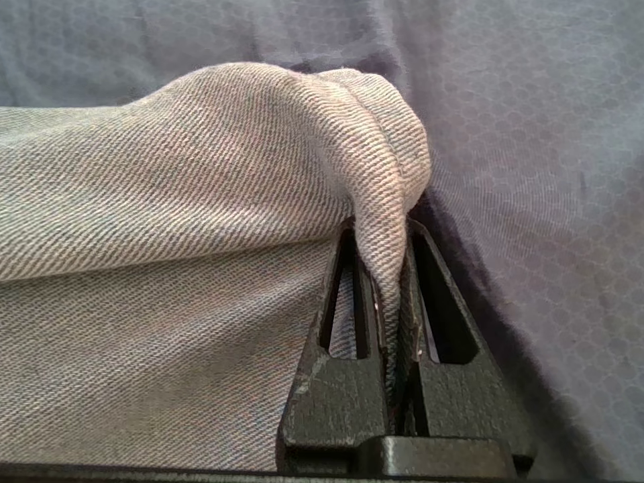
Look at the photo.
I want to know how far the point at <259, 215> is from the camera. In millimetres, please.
156
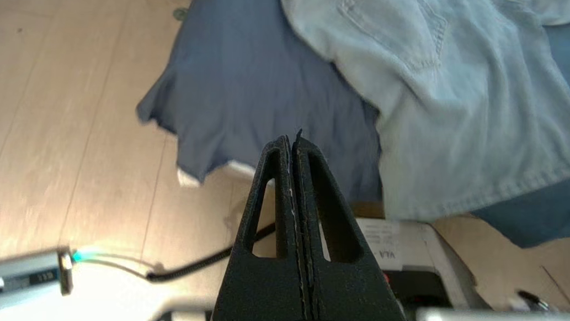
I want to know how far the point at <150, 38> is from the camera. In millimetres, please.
1128
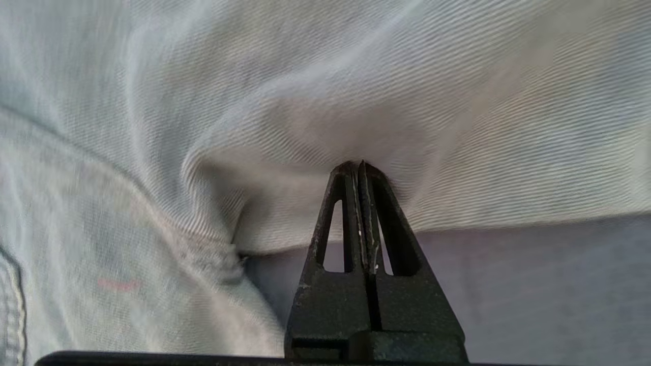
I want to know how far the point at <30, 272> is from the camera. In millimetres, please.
163
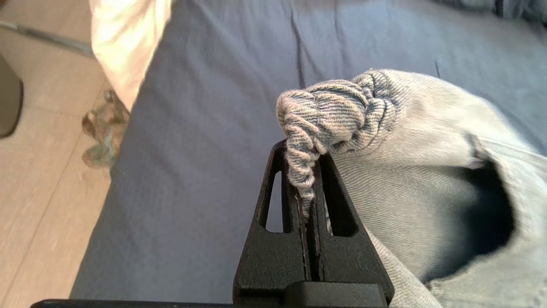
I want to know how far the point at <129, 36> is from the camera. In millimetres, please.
636
